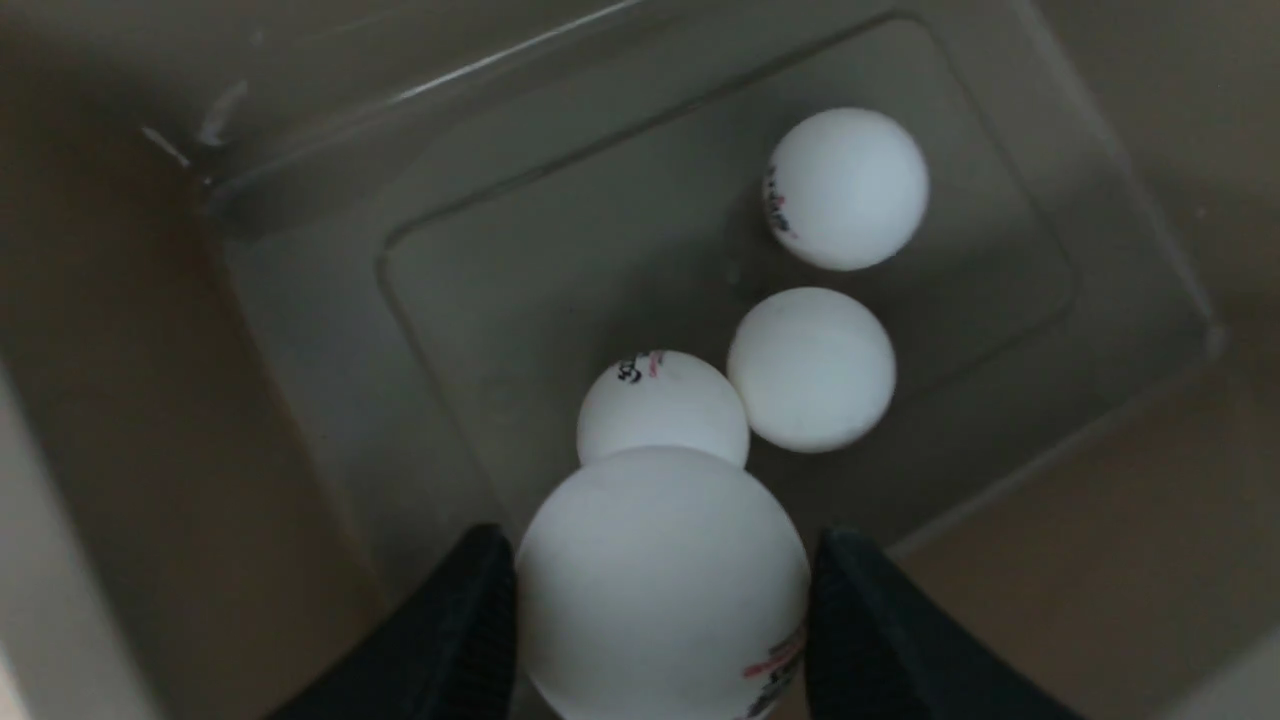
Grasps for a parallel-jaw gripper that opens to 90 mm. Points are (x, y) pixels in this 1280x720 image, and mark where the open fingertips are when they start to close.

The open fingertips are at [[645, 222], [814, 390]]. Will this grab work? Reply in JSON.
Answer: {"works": false, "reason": "misses"}

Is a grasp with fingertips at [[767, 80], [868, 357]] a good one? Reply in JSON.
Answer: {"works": true}

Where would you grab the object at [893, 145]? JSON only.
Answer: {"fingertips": [[738, 135], [902, 295]]}

